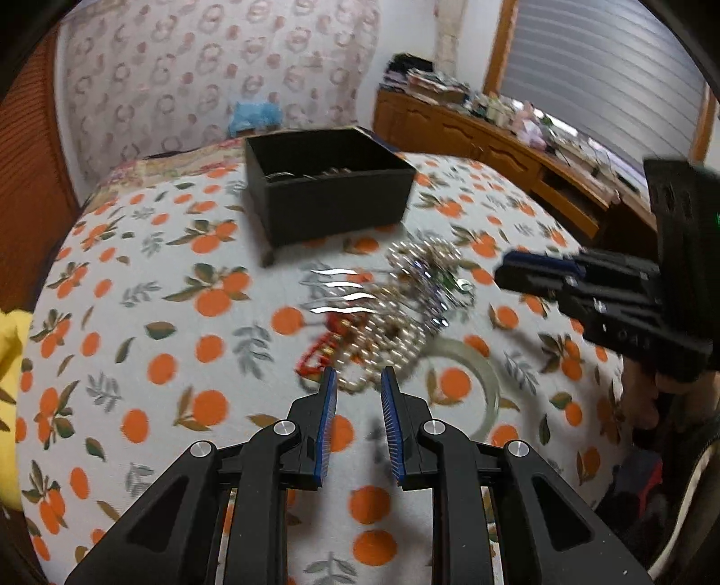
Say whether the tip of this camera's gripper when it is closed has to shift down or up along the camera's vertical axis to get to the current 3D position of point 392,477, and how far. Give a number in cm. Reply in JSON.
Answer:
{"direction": "down", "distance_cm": 5.2}

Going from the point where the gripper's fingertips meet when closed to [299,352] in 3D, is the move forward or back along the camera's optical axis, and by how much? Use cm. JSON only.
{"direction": "forward", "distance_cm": 2.8}

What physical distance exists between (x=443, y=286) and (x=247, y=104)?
208.8 cm

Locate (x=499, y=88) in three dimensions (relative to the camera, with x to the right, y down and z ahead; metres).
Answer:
(1.000, -1.558, 1.329)

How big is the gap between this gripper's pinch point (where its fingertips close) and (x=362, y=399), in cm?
2.2

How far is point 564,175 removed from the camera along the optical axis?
2.931 ft

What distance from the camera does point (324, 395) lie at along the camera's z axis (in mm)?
98

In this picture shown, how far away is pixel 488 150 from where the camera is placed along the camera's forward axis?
1205 mm

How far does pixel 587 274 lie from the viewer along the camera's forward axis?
0.463 feet

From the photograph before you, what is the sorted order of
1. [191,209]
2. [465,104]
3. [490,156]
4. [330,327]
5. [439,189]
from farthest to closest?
[465,104] > [490,156] > [439,189] > [191,209] > [330,327]

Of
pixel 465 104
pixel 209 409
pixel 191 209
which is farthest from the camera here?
pixel 465 104

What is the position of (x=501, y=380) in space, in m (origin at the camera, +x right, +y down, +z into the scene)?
(0.095, 0.049, 0.164)

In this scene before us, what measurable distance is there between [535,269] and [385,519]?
159mm

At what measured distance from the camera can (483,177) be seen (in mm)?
392

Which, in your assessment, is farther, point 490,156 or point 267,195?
point 490,156

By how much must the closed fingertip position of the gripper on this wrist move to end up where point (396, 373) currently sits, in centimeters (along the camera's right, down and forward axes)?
(2.2, 0.4, 2.8)

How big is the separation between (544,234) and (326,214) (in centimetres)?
29.9

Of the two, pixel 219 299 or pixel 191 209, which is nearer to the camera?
pixel 219 299

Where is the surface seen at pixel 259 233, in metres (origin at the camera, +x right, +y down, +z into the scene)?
(-0.085, -0.062, 0.220)

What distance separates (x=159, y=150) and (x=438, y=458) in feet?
7.359

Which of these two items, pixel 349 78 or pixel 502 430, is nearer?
pixel 502 430

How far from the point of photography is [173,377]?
5.24 inches

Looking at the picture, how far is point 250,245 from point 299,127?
6.754 feet

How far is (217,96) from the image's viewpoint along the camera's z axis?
1.303 metres

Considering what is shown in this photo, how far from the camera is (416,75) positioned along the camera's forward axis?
1.347 m

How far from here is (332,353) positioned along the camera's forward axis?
159mm

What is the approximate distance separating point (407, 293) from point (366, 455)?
112mm
